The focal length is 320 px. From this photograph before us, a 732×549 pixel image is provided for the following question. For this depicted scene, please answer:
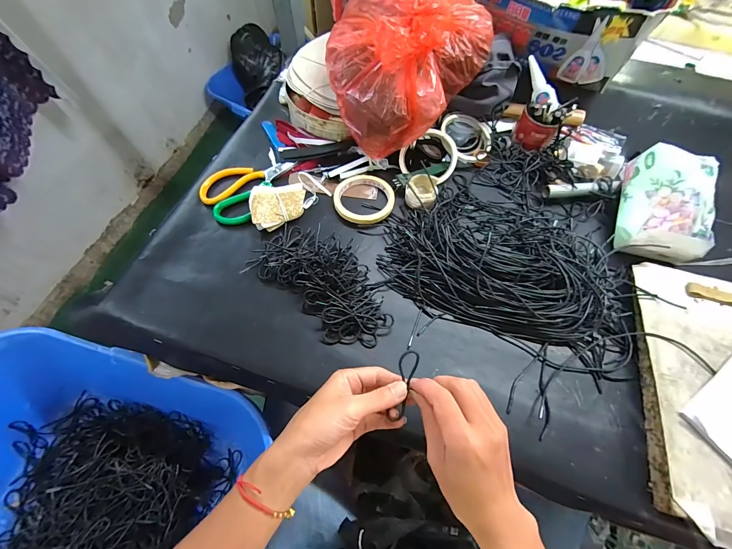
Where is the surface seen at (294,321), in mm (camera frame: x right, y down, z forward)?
(-94, 61, 418)

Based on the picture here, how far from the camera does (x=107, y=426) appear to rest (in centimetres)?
54.2

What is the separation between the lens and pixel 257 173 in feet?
1.696

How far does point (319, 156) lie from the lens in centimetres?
53.8

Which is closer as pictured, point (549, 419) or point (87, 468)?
point (549, 419)

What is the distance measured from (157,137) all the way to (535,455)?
1.616m

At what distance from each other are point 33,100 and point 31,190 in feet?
0.845

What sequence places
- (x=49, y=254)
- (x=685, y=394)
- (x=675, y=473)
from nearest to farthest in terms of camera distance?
(x=675, y=473), (x=685, y=394), (x=49, y=254)

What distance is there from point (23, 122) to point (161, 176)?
1.700 feet

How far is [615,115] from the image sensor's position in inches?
21.96

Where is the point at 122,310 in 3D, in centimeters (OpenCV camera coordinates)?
(-31.4, 4.6, 40.9)

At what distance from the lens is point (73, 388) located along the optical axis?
22.80 inches

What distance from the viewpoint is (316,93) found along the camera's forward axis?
0.518 metres

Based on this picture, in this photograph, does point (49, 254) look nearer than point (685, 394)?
No

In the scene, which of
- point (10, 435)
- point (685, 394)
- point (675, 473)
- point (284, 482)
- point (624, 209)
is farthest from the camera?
point (10, 435)

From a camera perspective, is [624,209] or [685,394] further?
[624,209]

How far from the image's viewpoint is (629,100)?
0.543m

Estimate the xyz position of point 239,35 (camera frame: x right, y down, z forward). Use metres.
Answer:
(-0.593, -1.118, 1.489)

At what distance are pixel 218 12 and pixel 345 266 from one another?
1.623m

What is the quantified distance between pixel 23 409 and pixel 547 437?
79.9 cm

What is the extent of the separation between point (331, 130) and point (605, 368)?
52.0 cm

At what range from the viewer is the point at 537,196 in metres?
0.518

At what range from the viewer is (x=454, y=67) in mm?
445
